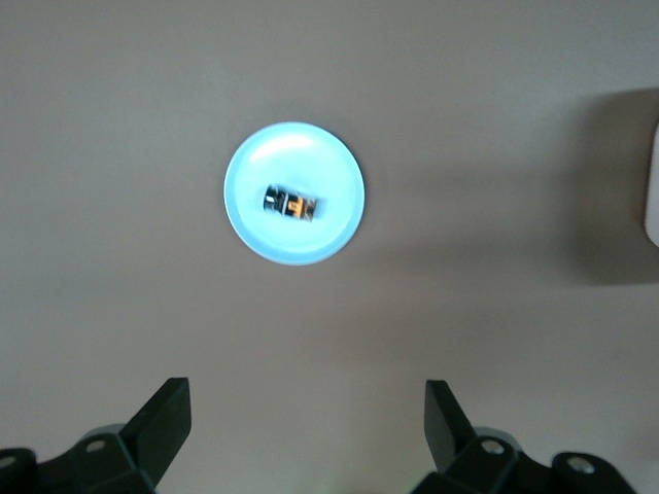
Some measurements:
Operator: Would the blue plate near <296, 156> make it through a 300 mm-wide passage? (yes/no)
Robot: Yes
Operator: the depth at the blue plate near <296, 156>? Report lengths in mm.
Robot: About 524 mm
